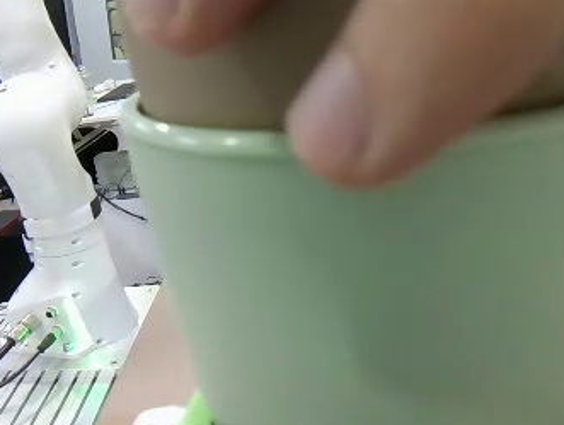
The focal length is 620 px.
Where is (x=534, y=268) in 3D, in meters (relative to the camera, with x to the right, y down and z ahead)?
(0.031, 0.007, 0.070)

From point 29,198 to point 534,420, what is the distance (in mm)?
802

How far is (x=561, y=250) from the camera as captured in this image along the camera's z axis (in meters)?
0.070

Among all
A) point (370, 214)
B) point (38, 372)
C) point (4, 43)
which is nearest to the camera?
point (370, 214)

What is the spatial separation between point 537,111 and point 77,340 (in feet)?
2.824

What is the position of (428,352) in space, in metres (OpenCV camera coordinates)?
(0.020, 0.020, 0.082)

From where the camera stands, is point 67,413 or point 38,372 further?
point 38,372

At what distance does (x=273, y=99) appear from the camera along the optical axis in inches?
2.93

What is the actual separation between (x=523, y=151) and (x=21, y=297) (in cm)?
92.1

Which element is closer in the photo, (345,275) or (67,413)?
(345,275)

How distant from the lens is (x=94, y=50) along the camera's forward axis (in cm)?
567.1

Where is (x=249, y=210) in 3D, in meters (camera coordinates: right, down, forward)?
(-0.004, 0.000, 0.079)

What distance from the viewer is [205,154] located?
0.253ft

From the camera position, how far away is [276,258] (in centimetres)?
8.0

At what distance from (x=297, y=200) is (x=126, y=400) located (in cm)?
49.9

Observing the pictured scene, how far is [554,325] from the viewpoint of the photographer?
7.6 cm

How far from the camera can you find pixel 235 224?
0.266 feet

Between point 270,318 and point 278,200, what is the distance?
22 mm

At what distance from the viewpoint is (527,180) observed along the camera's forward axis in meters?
0.064

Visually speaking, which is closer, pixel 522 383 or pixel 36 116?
pixel 522 383

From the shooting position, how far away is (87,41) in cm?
575.6

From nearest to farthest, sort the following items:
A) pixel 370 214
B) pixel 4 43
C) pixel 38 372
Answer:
pixel 370 214 < pixel 4 43 < pixel 38 372
